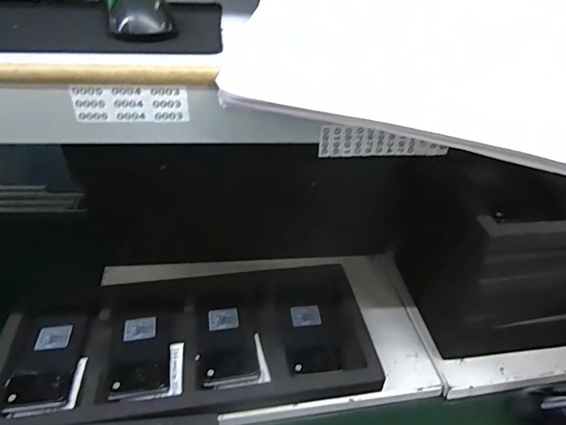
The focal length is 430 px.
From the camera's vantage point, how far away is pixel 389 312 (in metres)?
0.66

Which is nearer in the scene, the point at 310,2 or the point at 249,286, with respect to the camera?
the point at 310,2

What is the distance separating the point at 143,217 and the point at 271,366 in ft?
1.33

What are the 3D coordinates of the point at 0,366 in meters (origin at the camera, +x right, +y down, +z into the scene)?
(-0.346, 0.190, 0.531)

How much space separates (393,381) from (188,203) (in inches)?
19.81

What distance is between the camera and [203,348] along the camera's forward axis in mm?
579

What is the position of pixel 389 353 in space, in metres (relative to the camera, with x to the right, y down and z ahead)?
(0.152, 0.200, 0.598)

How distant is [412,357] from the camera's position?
0.59 meters

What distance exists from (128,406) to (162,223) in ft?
1.32

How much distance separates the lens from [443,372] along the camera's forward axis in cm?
57.4

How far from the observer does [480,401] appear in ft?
1.82

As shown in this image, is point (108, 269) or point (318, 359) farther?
point (108, 269)

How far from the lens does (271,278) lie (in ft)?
2.21

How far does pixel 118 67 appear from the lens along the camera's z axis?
1.146 ft

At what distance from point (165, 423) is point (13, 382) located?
201 millimetres

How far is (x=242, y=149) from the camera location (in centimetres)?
85.6

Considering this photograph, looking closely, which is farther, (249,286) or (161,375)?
(249,286)

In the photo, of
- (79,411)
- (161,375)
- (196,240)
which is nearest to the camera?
(79,411)

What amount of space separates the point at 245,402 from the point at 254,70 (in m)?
0.38

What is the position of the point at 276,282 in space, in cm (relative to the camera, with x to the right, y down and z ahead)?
(-0.9, 11.0, 67.0)

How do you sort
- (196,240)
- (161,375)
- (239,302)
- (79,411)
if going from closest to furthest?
(79,411), (161,375), (239,302), (196,240)

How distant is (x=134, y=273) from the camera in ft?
2.36

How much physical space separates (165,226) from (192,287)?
0.22 meters
